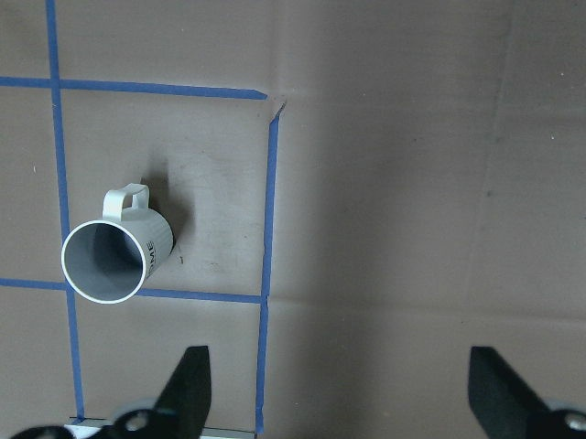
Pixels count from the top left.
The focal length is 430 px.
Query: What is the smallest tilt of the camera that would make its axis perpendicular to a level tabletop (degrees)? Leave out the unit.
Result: 15
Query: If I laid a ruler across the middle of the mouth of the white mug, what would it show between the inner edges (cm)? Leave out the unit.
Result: 7.8
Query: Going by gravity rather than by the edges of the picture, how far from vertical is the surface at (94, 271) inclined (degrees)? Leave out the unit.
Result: 4
